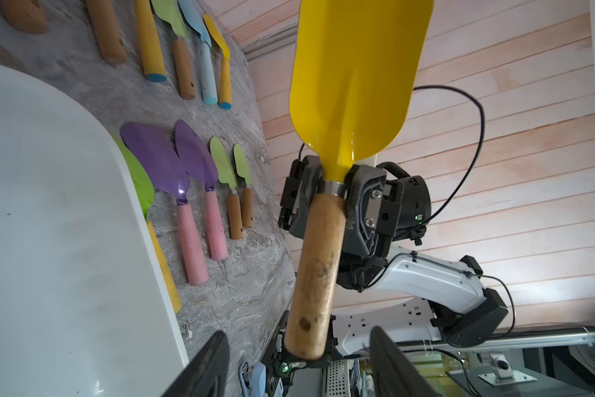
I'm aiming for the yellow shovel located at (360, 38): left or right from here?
right
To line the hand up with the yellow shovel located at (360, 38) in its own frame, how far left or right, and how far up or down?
right by 3.1 centimeters; up by 10.7 centimeters
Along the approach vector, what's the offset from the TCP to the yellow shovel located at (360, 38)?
approx. 7.6 centimeters
